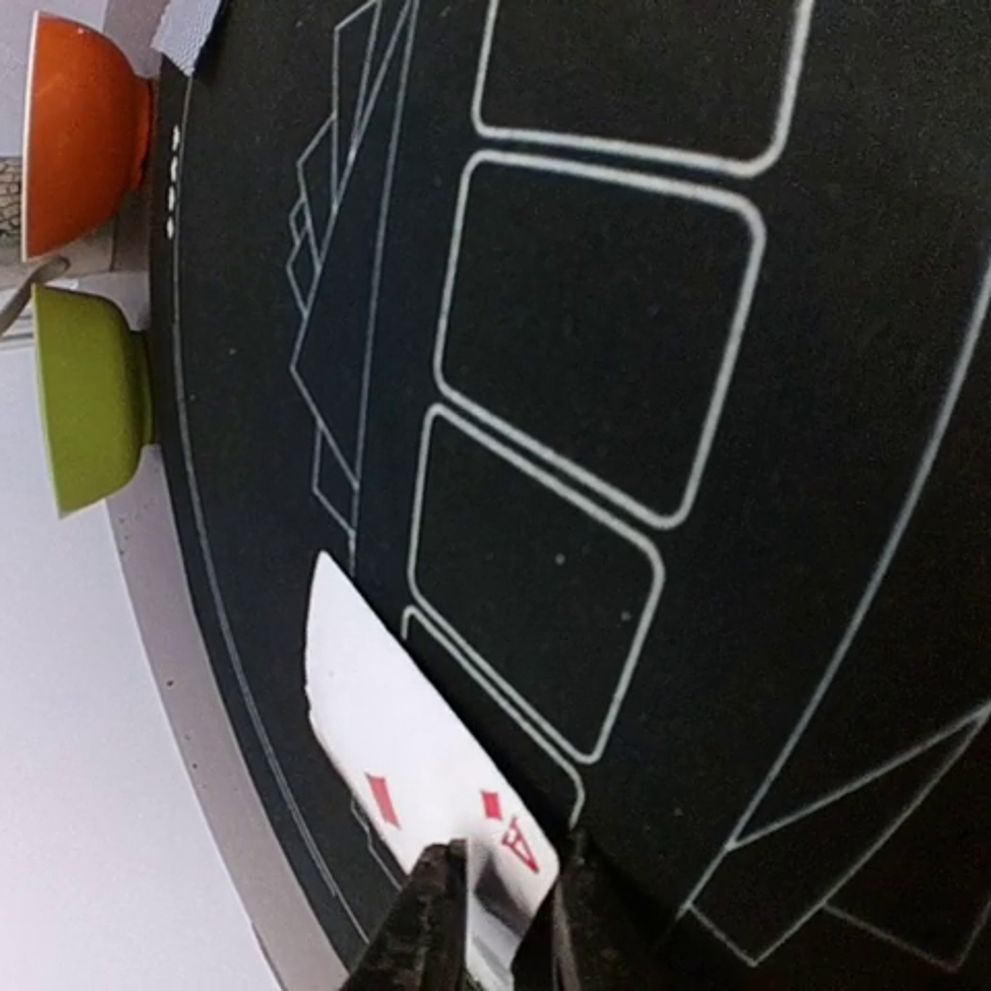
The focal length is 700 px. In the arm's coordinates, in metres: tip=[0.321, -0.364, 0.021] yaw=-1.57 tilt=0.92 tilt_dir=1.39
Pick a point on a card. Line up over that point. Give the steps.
Card: at (428, 785)
Spot straight below the gripper: (523, 865)
Error right in the image ≈ -0.028 m
Error up in the image ≈ -0.002 m
Image right, in the arm's axes = (cos(yaw), sin(yaw)) = (cos(-1.57), sin(-1.57)) = (0.001, -1.000)
Image up, in the arm's axes = (-sin(yaw), cos(yaw)) = (1.000, 0.001)
Move = error right · image right + error up · image up = -0.028 · (0.001, -1.000) + (-0.002) · (1.000, 0.001) = (-0.002, 0.028) m
New position = tip + move = (0.321, -0.364) + (-0.002, 0.028) = (0.319, -0.336) m
Distance to move = √((-0.002)² + 0.028²) = 0.028 m
Lined up already (within 0.02 m)? 0.028 ≥ 0.02, so no
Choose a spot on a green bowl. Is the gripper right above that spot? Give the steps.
Green bowl: at (98, 411)
Spot straight below the gripper: (523, 865)
Error right in the image ≈ -0.250 m
Error up in the image ≈ 0.048 m
Image right, in the arm's axes = (cos(yaw), sin(yaw)) = (cos(-1.57), sin(-1.57)) = (0.001, -1.000)
Image up, in the arm's axes = (-sin(yaw), cos(yaw)) = (1.000, 0.001)
Move = error right · image right + error up · image up = -0.250 · (0.001, -1.000) + 0.048 · (1.000, 0.001) = (0.048, 0.250) m
New position = tip + move = (0.321, -0.364) + (0.048, 0.250) = (0.369, -0.114) m
Distance to move = √(0.048² + 0.250²) = 0.255 m
Lined up (within 0.02 m)? 0.255 ≥ 0.02, so no
